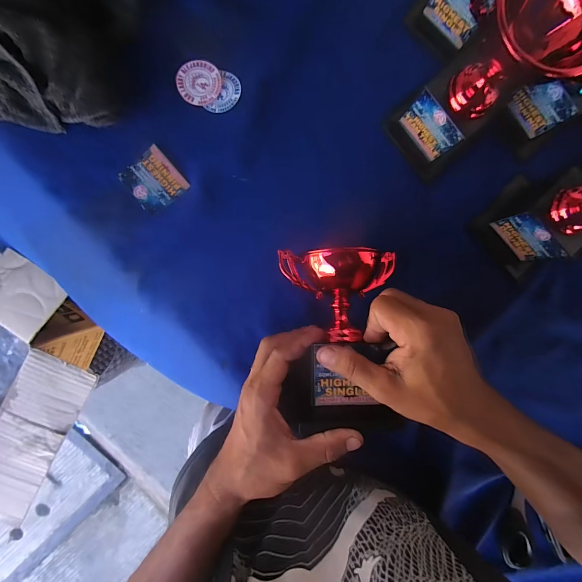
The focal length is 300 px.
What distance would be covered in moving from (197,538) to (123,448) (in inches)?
48.64

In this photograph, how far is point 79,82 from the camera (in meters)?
0.270

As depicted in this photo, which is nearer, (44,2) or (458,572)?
(458,572)

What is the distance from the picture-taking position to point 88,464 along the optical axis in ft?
4.283

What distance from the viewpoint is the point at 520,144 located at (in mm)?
335

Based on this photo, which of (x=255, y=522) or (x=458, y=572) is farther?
(x=255, y=522)

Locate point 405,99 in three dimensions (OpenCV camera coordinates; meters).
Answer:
(0.119, -0.199, 0.313)

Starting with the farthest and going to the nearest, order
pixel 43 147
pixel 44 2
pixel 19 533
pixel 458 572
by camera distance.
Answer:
pixel 19 533
pixel 43 147
pixel 44 2
pixel 458 572

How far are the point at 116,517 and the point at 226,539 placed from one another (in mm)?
1511

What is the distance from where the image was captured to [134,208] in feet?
0.999

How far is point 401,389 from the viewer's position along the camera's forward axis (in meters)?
0.227

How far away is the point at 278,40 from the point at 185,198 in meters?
0.191

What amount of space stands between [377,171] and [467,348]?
0.668ft

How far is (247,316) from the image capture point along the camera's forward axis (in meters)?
0.319

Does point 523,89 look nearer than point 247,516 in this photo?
No

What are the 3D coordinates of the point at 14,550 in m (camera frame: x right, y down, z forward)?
(-1.182, 1.108, 1.284)

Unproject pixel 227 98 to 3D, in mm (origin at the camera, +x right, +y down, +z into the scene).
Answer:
(-66, -201, 313)

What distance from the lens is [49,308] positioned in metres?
0.449

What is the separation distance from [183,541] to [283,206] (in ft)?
1.014

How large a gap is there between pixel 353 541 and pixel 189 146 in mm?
380

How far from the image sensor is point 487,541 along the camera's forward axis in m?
0.332

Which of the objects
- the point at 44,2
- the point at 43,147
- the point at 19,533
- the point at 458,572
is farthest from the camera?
the point at 19,533

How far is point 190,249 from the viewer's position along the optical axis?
31.0 cm
